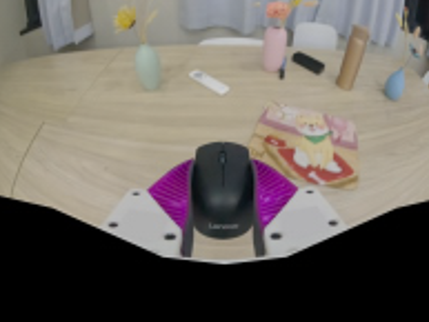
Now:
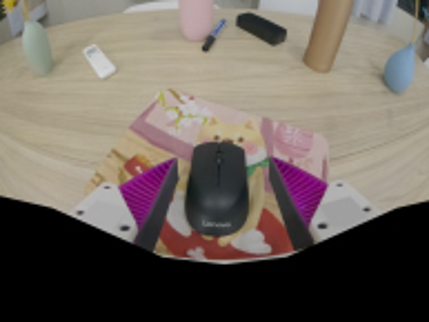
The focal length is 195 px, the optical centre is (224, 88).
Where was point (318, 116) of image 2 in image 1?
[348, 113]
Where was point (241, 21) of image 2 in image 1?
[296, 58]
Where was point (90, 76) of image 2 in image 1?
[207, 93]
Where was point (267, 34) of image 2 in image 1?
[314, 67]
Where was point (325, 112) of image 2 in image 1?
[351, 111]
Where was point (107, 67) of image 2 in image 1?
[223, 87]
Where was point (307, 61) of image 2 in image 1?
[338, 83]
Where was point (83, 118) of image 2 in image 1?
[220, 119]
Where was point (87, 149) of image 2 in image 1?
[234, 135]
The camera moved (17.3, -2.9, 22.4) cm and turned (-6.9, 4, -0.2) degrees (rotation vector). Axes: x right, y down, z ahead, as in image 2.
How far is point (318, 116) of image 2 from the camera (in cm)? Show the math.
Same point in image 1: (348, 113)
Lens distortion: too large to triangulate
Depth by eye ≈ 27.2 cm
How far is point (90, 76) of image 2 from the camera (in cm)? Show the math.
Same point in image 1: (207, 93)
Lens distortion: too large to triangulate
Depth by eye ≈ 30.3 cm
